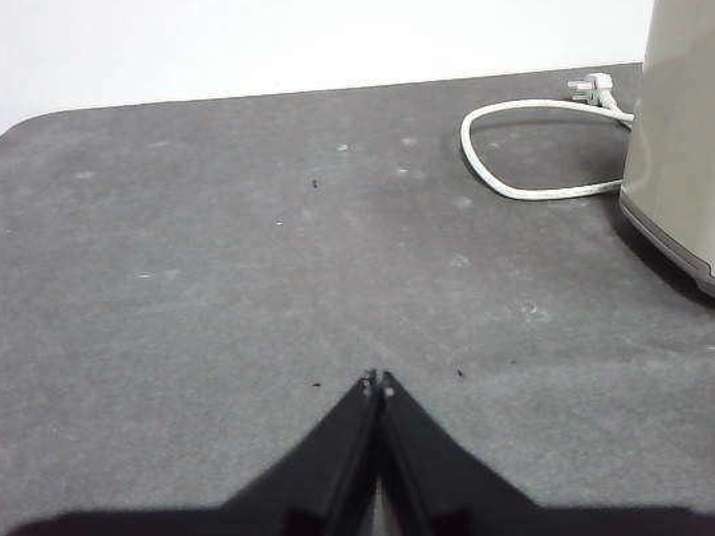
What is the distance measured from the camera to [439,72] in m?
0.752

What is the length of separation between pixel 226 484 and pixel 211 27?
59.2 centimetres

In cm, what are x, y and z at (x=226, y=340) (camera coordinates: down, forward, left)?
(4.1, 34.2, 7.4)

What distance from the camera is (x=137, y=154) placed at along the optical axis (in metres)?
0.599

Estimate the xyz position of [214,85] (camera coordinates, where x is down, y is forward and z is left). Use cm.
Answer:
(-22.2, 74.1, 17.4)

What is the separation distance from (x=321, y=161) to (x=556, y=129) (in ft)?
0.756

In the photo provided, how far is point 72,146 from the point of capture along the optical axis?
0.630 meters

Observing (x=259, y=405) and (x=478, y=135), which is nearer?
(x=259, y=405)

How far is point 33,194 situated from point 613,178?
48.7 cm

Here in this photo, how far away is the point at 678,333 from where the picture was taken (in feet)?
1.039

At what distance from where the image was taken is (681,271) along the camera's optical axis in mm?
365

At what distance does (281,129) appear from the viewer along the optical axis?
636mm

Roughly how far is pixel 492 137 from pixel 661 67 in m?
0.245

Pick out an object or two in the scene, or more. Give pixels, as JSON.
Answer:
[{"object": "white cord", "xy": [548, 194]}]

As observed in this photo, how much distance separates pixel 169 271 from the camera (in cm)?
41.0

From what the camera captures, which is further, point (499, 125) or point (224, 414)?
point (499, 125)

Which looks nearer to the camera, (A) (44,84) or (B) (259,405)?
(B) (259,405)

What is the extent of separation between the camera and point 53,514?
0.253 metres
